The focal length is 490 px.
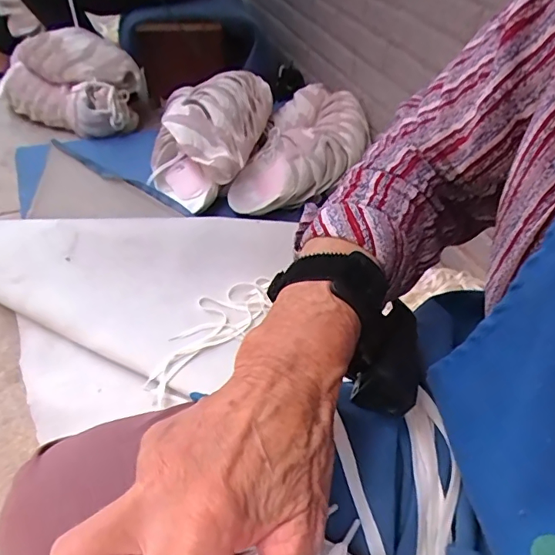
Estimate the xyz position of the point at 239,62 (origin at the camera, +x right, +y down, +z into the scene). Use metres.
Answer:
(-0.111, -0.624, 1.409)

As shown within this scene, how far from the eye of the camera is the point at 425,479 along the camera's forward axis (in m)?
0.288

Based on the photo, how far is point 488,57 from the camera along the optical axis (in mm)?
265

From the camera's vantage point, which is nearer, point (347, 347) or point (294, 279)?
point (347, 347)

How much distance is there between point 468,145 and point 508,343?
0.114m

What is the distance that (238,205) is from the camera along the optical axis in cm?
113.4

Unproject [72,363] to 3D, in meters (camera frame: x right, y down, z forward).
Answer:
(-0.353, 0.148, 0.835)

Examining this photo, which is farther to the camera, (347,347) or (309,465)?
(347,347)

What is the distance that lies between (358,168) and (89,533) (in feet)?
0.815

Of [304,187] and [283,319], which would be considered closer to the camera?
[283,319]

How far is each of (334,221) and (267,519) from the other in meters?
0.167

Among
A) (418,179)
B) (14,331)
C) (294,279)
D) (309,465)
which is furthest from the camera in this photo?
(14,331)

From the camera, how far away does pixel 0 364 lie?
2.777ft

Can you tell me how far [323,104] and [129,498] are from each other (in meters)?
1.176

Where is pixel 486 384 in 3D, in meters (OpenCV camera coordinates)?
(0.106, 0.054, 0.247)

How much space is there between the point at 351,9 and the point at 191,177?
1.878 feet

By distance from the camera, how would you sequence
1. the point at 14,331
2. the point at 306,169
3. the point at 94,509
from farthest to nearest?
the point at 306,169, the point at 14,331, the point at 94,509

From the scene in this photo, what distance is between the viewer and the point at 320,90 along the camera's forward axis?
127.8 cm

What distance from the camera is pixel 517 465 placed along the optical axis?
0.219 meters

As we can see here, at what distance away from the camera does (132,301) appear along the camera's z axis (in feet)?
2.964

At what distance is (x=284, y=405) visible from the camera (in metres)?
0.213

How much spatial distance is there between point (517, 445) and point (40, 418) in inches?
29.00

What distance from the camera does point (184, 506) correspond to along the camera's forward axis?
17.8 cm
